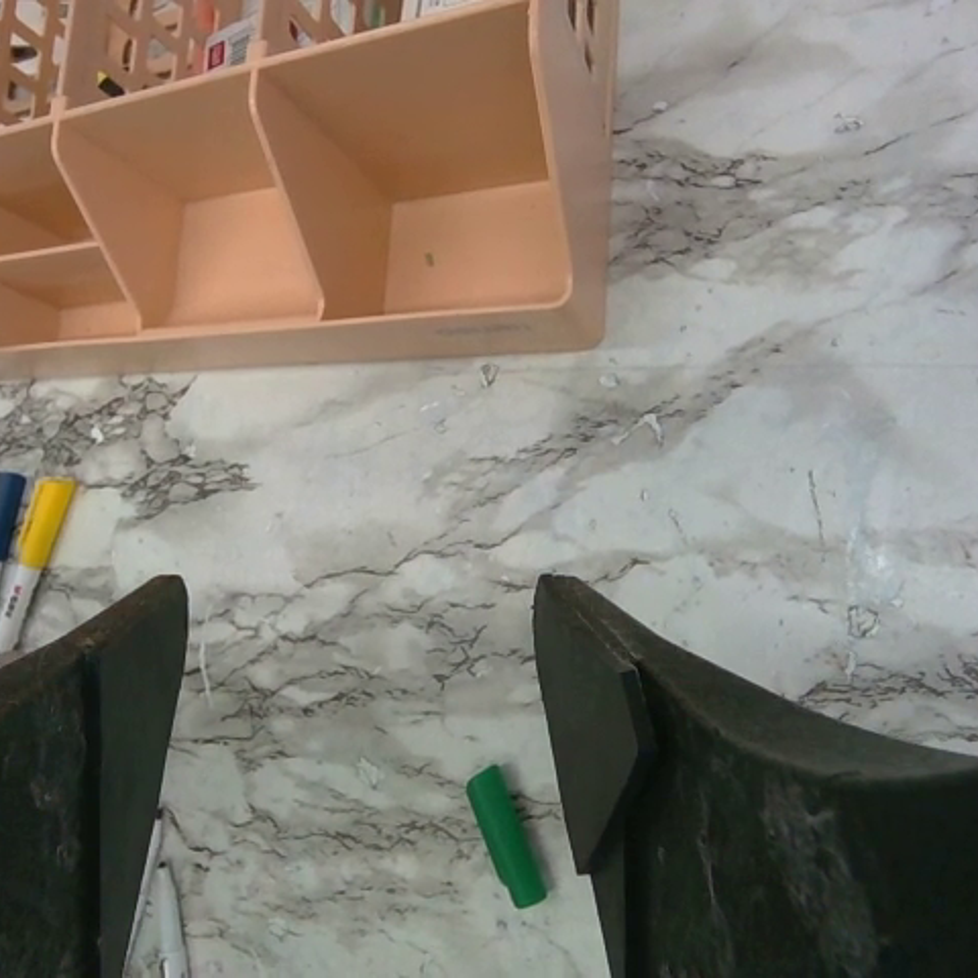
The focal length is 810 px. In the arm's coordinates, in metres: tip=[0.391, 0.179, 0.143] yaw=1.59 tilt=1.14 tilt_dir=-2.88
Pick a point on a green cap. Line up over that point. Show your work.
Green cap: pixel (510, 836)
Going straight down, the gripper lands at: (550, 617)
Error right in the picture: about -0.014 m
Error up in the picture: about -0.067 m
Picture right, in the arm's axes = (cos(yaw), sin(yaw)) = (cos(1.59), sin(1.59)) = (-0.019, 1.000)
Picture up, in the arm's axes = (-sin(yaw), cos(yaw)) = (-1.000, -0.019)
Move = error right * picture right + error up * picture up = -0.014 * (-0.019, 1.000) + (-0.067) * (-1.000, -0.019) = (0.067, -0.013) m
Target = tip + move = (0.391, 0.179) + (0.067, -0.013) = (0.458, 0.166) m
Distance to move = sqrt(0.067^2 + (-0.013)^2) = 0.068 m
Lined up already (within 0.02 m)? 0.068 >= 0.02, so no
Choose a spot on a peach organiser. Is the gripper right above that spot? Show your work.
Peach organiser: pixel (353, 339)
Going straight down, the gripper lands at: (550, 617)
Error right in the picture: about -0.056 m
Error up in the picture: about 0.094 m
Picture right, in the arm's axes = (cos(yaw), sin(yaw)) = (cos(1.59), sin(1.59)) = (-0.019, 1.000)
Picture up, in the arm's axes = (-sin(yaw), cos(yaw)) = (-1.000, -0.019)
Move = error right * picture right + error up * picture up = -0.056 * (-0.019, 1.000) + 0.094 * (-1.000, -0.019) = (-0.093, -0.058) m
Target = tip + move = (0.391, 0.179) + (-0.093, -0.058) = (0.298, 0.121) m
Distance to move = sqrt((-0.093)^2 + (-0.058)^2) = 0.110 m
Lined up (within 0.02 m)? 0.110 >= 0.02, so no
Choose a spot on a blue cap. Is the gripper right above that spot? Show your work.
Blue cap: pixel (1, 516)
Going straight down, the gripper lands at: (550, 617)
Error right in the picture: about -0.251 m
Error up in the picture: about 0.052 m
Picture right, in the arm's axes = (cos(yaw), sin(yaw)) = (cos(1.59), sin(1.59)) = (-0.019, 1.000)
Picture up, in the arm's axes = (-sin(yaw), cos(yaw)) = (-1.000, -0.019)
Move = error right * picture right + error up * picture up = -0.251 * (-0.019, 1.000) + 0.052 * (-1.000, -0.019) = (-0.047, -0.252) m
Target = tip + move = (0.391, 0.179) + (-0.047, -0.252) = (0.344, -0.073) m
Distance to move = sqrt((-0.047)^2 + (-0.252)^2) = 0.256 m
Lined up (within 0.02 m)? 0.256 >= 0.02, so no
